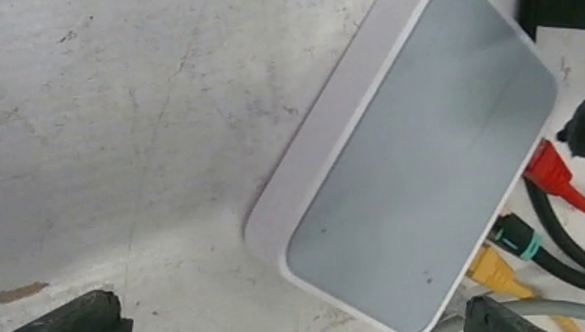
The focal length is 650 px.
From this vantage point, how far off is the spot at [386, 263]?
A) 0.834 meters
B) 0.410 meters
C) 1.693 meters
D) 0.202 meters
D
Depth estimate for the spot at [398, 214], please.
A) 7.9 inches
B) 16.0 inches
A
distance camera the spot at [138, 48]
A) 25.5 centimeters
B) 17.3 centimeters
B
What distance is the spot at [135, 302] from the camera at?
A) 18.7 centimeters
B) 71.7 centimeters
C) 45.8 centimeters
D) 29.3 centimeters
A
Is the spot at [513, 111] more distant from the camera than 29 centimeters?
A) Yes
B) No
B
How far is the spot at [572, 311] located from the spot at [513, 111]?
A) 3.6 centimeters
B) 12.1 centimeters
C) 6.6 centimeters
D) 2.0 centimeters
B
